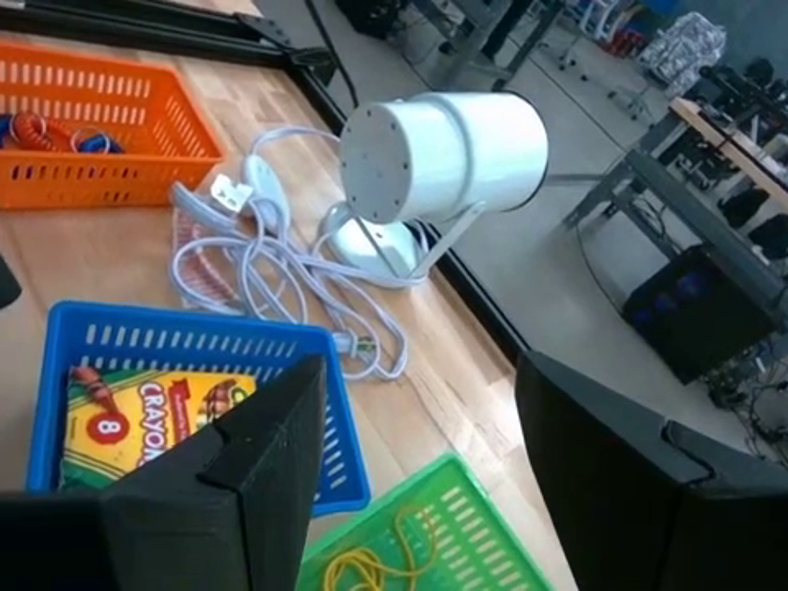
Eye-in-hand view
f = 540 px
(1) Which direction, left or right, would you tug the orange basket at column 120, row 97 to get it nearer the middle of the image?
Solution: right
(2) Is it false that the yellow crayon box at column 135, row 409 sits right of the photo's centre?
Solution: yes
(3) Poking the yellow crayon box at column 135, row 409 so it moves toward the image's vertical centre line: left or right side?
Solution: left
